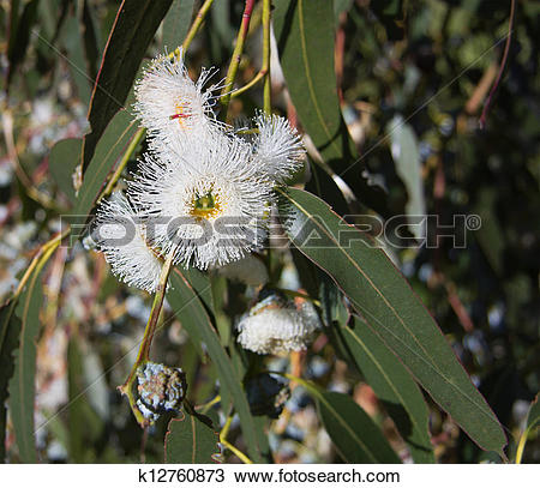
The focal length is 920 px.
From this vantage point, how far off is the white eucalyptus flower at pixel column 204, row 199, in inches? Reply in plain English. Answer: The estimated depth of the white eucalyptus flower at pixel column 204, row 199 from the camera is 11.5 in.
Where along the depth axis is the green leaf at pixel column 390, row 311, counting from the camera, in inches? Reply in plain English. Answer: The camera depth at the green leaf at pixel column 390, row 311 is 11.8 in.
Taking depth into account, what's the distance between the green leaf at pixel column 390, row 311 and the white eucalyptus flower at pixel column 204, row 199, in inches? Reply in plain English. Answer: The straight-line distance between the green leaf at pixel column 390, row 311 and the white eucalyptus flower at pixel column 204, row 199 is 2.8 in.
